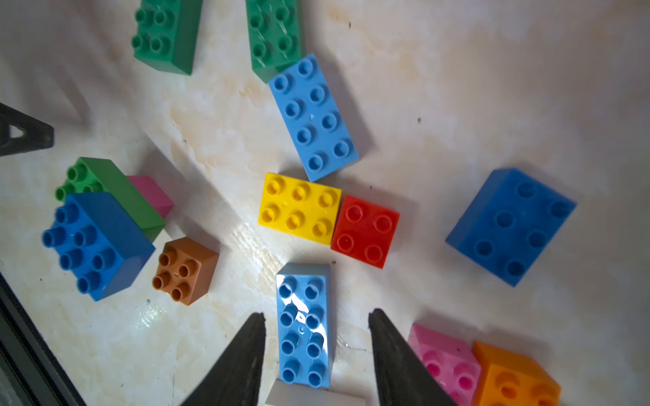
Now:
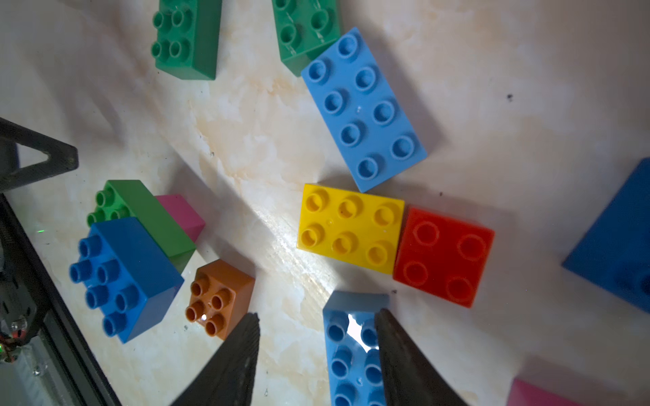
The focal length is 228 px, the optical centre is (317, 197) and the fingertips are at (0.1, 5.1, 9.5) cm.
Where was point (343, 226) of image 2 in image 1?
[295, 206]
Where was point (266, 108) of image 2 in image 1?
[237, 106]
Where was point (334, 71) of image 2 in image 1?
[294, 86]
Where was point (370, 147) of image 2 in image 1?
[318, 147]
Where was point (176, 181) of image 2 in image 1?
[146, 163]
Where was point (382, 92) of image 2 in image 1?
[329, 106]
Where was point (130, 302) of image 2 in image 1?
[106, 262]
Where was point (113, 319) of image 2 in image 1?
[88, 278]
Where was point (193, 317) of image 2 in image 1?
[159, 285]
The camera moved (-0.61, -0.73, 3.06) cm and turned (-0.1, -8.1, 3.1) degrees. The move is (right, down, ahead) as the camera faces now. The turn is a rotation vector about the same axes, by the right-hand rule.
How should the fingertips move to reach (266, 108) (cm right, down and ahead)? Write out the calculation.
In image 1: (237, 106)
Lens distortion: small
With the camera's turn undone = (237, 106) rotated by (0.1, 8.1, -3.1) degrees = (267, 113)
Disparity in y = 113 − 108 = 5 px, too small to triangulate
Depth by eye ≈ 14.4 cm
Right of the camera ≈ -3.2 cm
Down from the camera ≈ -5.3 cm
Offset = (right, down, depth) − fingertips = (-3.2, -5.3, 14.4) − (0.1, 5.1, 9.5) = (-3.3, -10.4, 4.9) cm
Would closing now pinch that exact spot? no
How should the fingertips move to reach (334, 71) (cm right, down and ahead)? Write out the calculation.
In image 1: (294, 86)
Lens distortion: small
With the camera's turn undone = (294, 86) rotated by (0.1, 8.1, -3.1) degrees = (320, 87)
Disparity in y = 87 − 71 = 16 px
Pixels from centre = 87 − 197 = -110 px
Depth = (focal length × move down − pixels from centre × move ahead) / disparity = (228 × (-0.73) − (-110) × 3.06) / 16 = (-166.44 − (-336.6)) / 16 = 170.16 / 16 = 10.6 cm
Right of the camera ≈ 0.8 cm
Down from the camera ≈ -5.4 cm
Offset = (right, down, depth) − fingertips = (0.8, -5.4, 10.6) − (0.1, 5.1, 9.5) = (0.7, -10.5, 1.1) cm
Would closing now pinch that exact spot? no
